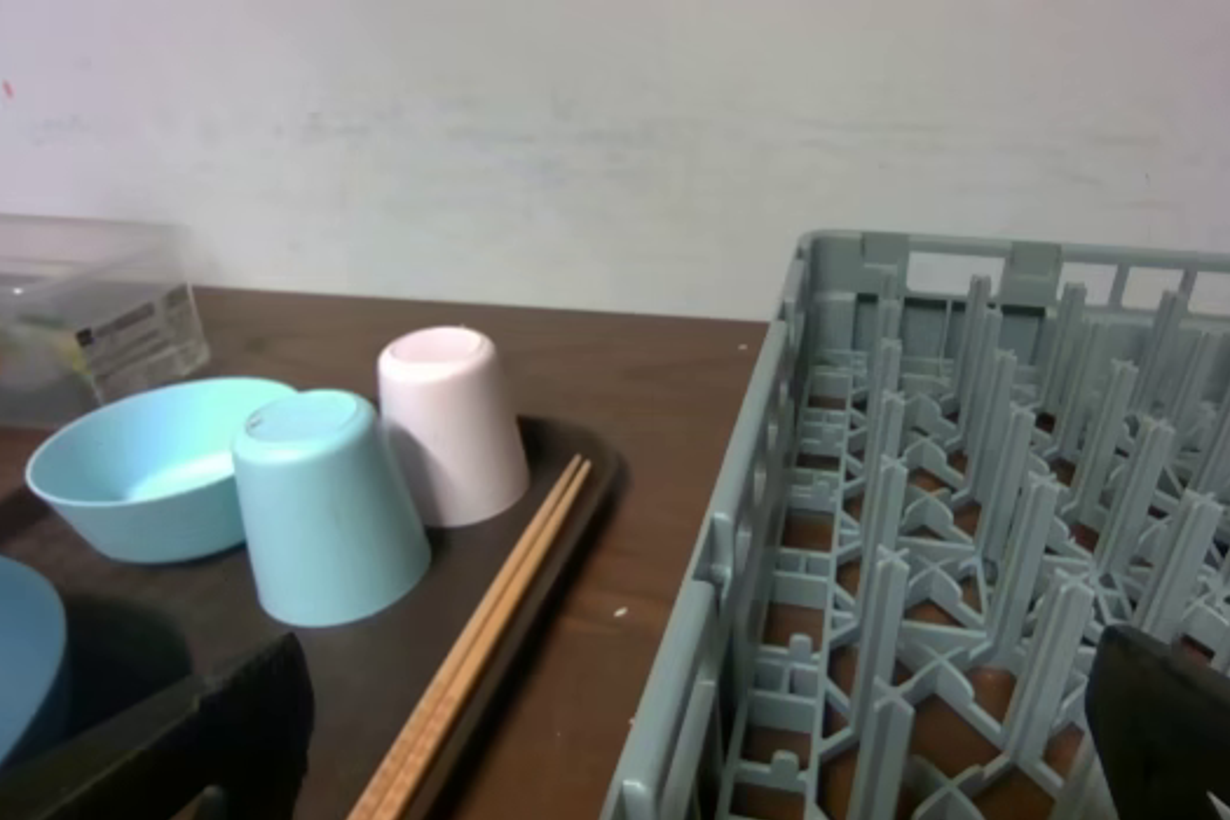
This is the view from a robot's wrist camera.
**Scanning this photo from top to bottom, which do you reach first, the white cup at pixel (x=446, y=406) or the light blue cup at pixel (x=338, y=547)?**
The white cup.

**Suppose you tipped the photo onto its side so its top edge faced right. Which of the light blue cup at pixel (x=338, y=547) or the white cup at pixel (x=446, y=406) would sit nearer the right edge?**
The white cup.

